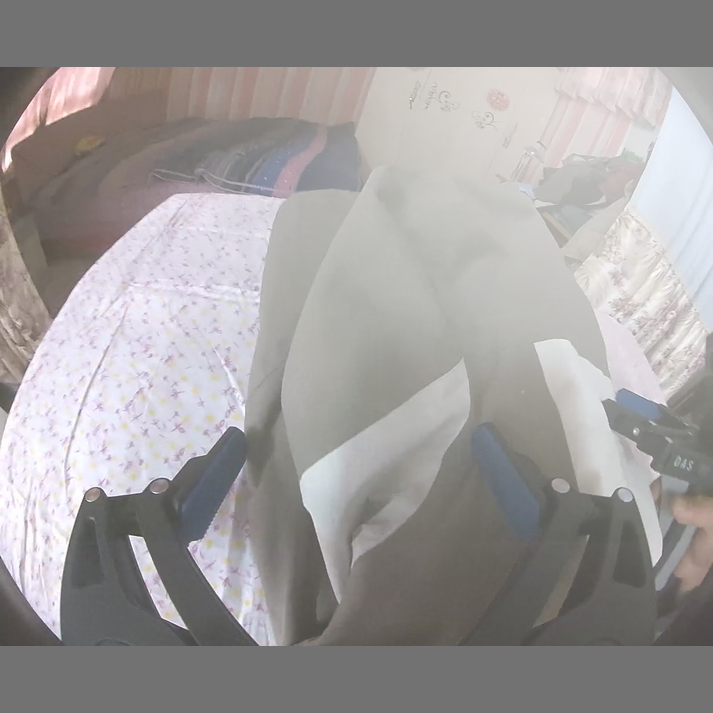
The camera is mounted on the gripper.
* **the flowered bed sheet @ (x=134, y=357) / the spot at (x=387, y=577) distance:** 17 centimeters
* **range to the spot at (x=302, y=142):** 122 centimeters
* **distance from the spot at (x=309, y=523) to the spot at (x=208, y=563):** 5 centimeters
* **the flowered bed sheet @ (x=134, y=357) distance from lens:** 12 centimeters
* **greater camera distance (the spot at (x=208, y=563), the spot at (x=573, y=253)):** the spot at (x=573, y=253)
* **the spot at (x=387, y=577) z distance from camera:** 8 centimeters
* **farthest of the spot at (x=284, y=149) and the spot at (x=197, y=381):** the spot at (x=284, y=149)
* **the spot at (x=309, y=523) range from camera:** 9 centimeters
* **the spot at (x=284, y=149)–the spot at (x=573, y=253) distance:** 139 centimeters
